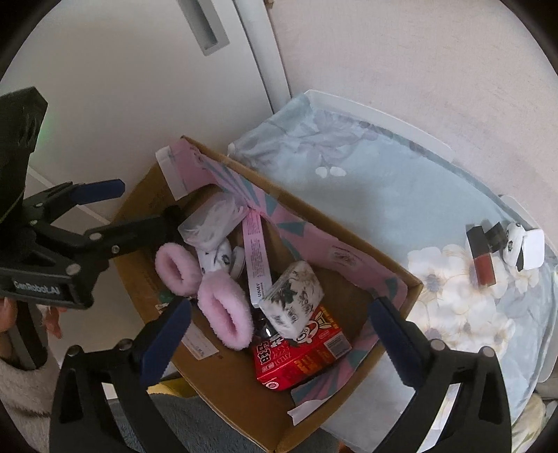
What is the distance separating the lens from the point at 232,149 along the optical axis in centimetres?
28.7

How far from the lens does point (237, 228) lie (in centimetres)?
24.0

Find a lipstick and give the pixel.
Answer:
(483, 258)

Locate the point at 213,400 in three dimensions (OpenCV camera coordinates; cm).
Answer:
(-4.5, 11.7, 11.5)

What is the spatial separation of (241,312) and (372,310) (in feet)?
0.37

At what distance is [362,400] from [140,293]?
24.6cm

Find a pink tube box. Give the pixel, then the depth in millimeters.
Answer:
[256,258], 203 millimeters

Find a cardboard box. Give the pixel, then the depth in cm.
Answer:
(150, 206), 24.5 cm

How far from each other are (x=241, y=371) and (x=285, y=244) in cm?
13.5

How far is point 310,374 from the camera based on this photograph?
15.0cm

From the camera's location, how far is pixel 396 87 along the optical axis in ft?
0.67

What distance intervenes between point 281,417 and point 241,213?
204 millimetres

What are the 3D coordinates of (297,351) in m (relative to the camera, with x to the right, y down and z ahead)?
(0.016, 0.092, 0.153)

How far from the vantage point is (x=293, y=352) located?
155 millimetres

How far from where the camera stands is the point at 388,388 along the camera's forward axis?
6.13 inches

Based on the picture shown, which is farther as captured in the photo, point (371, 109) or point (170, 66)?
point (371, 109)

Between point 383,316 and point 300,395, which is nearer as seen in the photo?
point 383,316

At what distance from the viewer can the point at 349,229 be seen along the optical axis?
23.1cm

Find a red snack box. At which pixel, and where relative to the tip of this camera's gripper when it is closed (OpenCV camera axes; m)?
[300,352], offset (0.017, 0.056, 0.022)

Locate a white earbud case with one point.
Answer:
[530,249]

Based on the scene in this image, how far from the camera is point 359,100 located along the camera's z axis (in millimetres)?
264

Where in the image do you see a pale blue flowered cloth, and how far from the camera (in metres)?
(401, 209), 0.226 metres

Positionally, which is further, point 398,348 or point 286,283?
point 286,283
